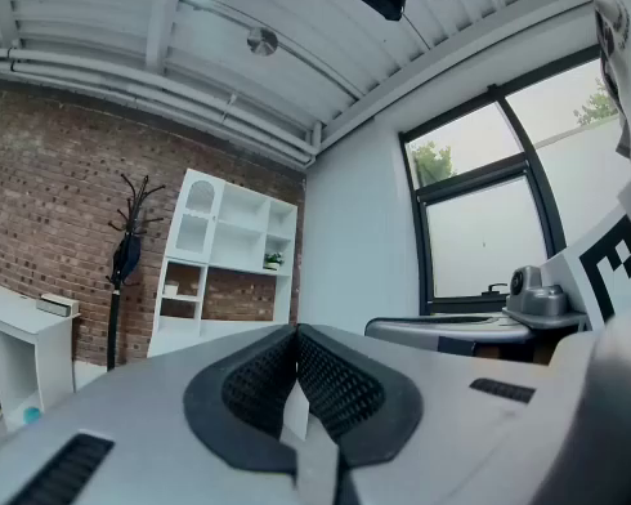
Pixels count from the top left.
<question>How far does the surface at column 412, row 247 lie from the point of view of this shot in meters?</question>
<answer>1.39 m, roughly.</answer>
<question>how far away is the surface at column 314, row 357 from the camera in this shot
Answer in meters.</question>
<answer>About 0.09 m from the camera.</answer>
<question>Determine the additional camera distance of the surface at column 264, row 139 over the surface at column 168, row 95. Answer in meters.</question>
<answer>Just about 0.64 m.</answer>
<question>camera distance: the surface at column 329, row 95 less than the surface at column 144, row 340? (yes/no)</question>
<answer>No.</answer>
